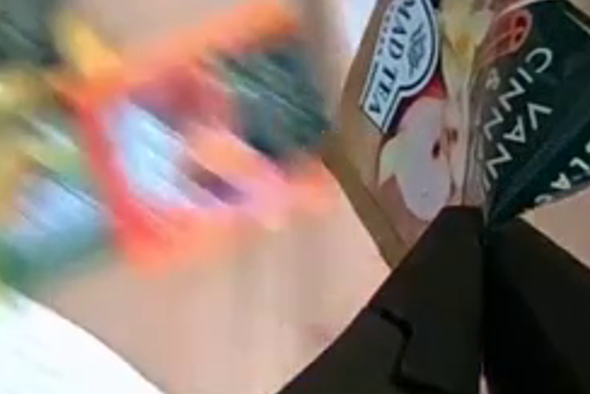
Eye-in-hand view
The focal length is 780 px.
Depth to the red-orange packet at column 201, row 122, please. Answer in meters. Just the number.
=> 0.25
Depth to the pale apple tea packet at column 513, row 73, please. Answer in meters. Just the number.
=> 0.11
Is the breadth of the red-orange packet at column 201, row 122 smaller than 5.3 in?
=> Yes
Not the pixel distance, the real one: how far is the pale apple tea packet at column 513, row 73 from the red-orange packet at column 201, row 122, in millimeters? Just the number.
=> 160
